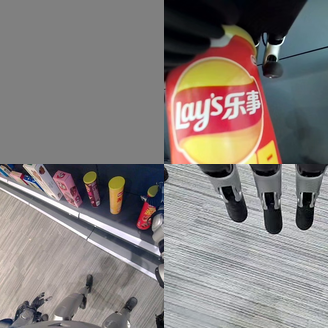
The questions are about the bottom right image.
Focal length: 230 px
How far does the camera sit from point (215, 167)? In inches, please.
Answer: 4.1 in
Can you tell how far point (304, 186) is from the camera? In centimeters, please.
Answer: 14.5 cm
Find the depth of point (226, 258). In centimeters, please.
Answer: 67.9 cm
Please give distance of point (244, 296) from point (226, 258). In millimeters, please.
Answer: 126 mm
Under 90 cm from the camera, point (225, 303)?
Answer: yes
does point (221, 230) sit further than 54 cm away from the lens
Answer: yes
